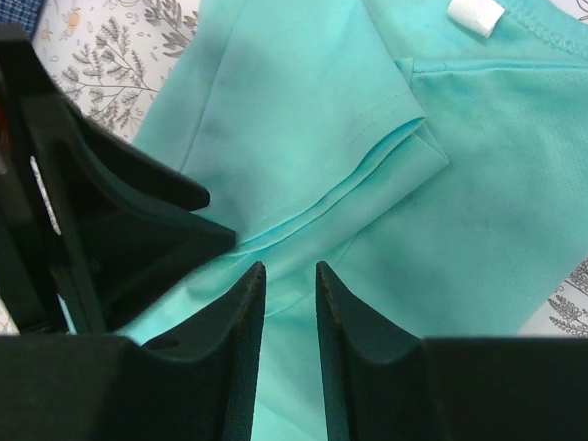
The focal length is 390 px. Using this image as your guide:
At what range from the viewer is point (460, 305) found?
183mm

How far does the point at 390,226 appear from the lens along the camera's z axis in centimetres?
19.6

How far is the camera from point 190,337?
7.7 cm

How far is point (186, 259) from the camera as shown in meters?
0.185

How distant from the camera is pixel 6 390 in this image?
3.1 centimetres

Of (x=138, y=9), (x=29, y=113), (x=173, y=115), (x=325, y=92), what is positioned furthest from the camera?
(x=138, y=9)

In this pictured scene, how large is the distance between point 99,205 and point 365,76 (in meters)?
0.129

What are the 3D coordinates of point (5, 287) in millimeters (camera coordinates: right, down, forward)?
(-97, 22, 130)

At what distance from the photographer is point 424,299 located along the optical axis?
189 mm

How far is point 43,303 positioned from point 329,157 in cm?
13.7

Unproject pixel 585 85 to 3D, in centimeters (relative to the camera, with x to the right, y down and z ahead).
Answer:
(11.7, -5.4, 15.6)

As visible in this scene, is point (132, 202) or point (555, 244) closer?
point (132, 202)

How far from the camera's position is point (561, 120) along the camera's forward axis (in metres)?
0.163

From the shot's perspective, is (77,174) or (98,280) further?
(98,280)

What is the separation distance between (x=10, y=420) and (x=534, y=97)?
0.636 ft

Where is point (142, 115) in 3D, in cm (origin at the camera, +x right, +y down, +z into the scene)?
(-11.3, -7.8, 29.0)

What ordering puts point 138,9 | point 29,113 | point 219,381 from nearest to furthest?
point 219,381, point 29,113, point 138,9

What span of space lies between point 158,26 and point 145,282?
20.3 cm

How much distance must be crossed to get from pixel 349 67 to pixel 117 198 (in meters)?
0.126

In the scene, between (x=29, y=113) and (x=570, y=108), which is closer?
(x=29, y=113)

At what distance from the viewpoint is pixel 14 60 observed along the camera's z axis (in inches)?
5.47

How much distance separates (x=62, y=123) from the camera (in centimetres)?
11.2

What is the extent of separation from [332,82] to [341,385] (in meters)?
0.163
